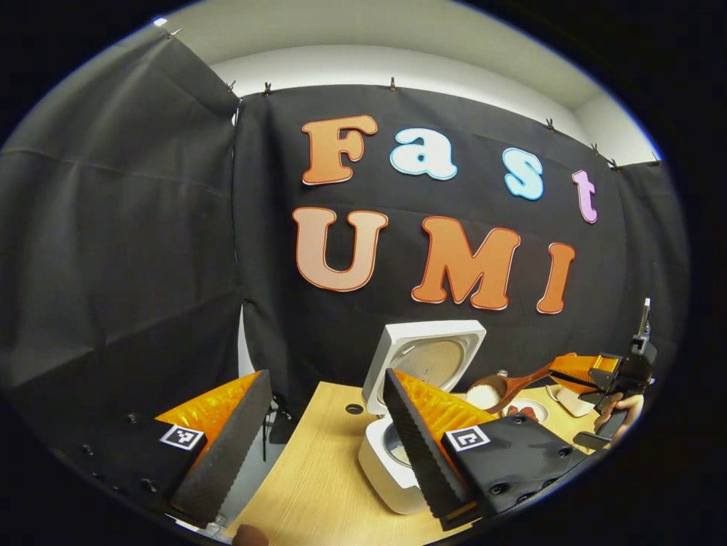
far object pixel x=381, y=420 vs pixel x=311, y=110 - Pixel x=311, y=110.
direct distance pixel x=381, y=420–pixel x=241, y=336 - 69.8 cm.
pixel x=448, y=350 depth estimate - 39.7 cm.
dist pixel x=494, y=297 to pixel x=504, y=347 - 22.7 cm.
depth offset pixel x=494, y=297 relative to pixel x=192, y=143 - 23.7 cm.
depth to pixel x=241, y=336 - 87.0 cm.
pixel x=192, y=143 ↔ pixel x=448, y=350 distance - 92.0 cm.
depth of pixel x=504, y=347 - 75.5 cm.
